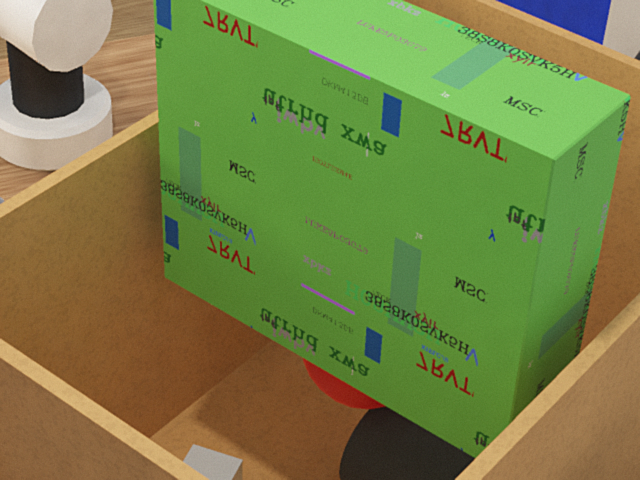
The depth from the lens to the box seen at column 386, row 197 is 62 cm.
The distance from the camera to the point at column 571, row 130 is 56 cm.
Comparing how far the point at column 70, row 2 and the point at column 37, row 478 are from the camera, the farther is the point at column 70, row 2.
